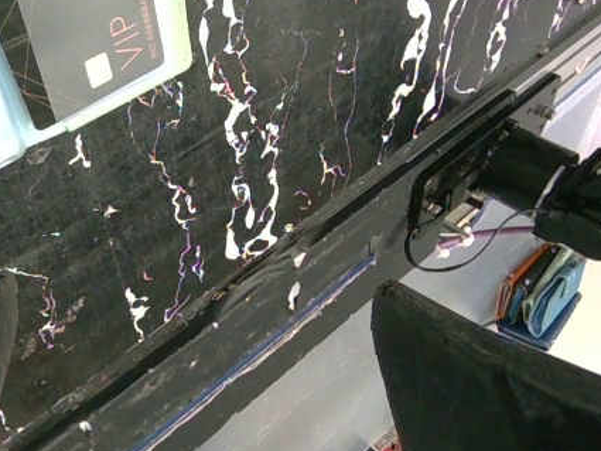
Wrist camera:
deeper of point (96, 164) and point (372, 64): point (372, 64)
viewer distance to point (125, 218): 26.1cm
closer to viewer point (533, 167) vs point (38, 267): point (38, 267)
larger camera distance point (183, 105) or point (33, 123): point (183, 105)
